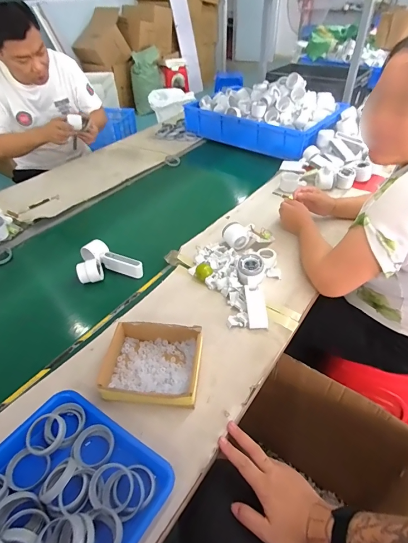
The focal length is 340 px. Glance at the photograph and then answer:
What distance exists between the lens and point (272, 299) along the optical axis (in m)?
0.78

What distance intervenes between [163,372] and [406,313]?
555 mm

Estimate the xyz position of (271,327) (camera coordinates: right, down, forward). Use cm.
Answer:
(14.1, 11.9, 70.9)

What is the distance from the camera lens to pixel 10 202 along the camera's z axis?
3.969ft

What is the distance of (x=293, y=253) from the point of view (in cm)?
90.9

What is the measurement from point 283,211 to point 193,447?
0.68 metres

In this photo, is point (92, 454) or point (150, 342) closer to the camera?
point (92, 454)

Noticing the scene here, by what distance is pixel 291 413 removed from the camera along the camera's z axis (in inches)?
48.86

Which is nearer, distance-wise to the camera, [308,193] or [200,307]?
[200,307]

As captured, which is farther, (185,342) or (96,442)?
(185,342)

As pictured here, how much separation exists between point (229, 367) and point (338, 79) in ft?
5.61

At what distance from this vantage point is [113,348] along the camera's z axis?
625mm

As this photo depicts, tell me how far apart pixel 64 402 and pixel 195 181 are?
4.629 ft

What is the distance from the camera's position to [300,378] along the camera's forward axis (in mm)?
875

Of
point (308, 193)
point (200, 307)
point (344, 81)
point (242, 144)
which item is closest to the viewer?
point (200, 307)

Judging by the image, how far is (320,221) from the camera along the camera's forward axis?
102.3cm

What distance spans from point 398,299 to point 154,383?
562 millimetres

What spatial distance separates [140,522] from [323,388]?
0.57m

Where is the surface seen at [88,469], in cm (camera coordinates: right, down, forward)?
(-16.7, 28.7, 48.8)

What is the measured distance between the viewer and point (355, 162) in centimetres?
125.4

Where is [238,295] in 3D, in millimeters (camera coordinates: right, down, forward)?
(78, 53, 757)

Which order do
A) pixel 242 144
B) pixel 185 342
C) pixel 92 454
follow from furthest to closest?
pixel 242 144 → pixel 185 342 → pixel 92 454

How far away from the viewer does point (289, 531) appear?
0.46 meters
